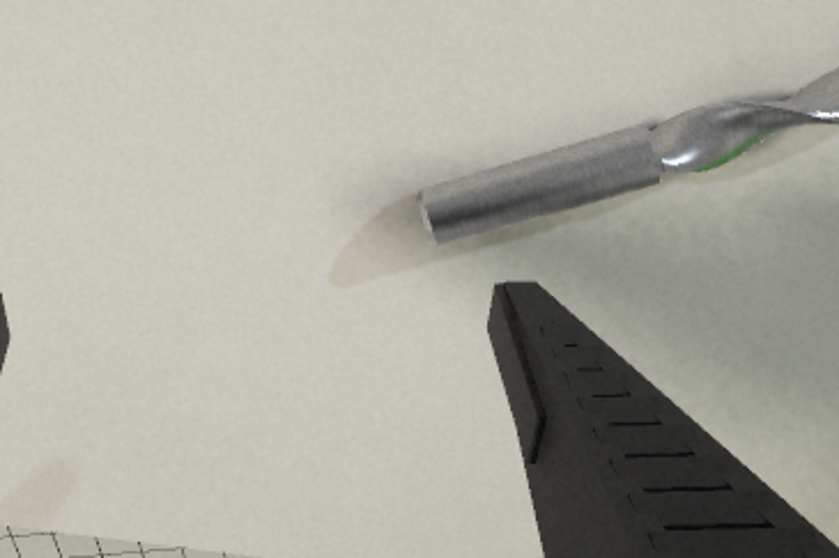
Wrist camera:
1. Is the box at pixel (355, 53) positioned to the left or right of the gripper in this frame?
right
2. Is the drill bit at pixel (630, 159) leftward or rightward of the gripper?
right
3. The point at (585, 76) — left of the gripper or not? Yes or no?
no
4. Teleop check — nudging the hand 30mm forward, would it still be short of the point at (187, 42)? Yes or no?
yes
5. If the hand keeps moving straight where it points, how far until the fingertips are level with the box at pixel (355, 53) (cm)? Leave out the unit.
4.6
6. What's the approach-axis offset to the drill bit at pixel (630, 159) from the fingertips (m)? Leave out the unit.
0.036
